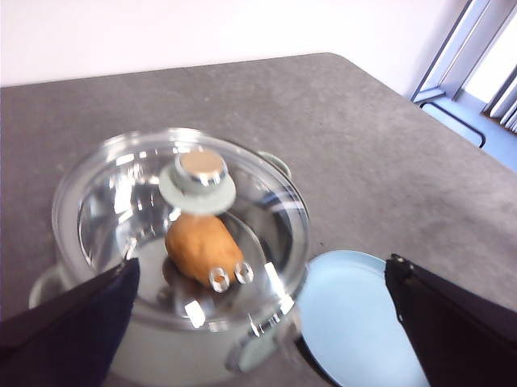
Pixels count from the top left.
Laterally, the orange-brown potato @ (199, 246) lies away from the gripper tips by 6.6 cm left.
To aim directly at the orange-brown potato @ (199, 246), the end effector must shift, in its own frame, down.
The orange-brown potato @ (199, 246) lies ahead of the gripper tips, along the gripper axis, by 21.7 cm.
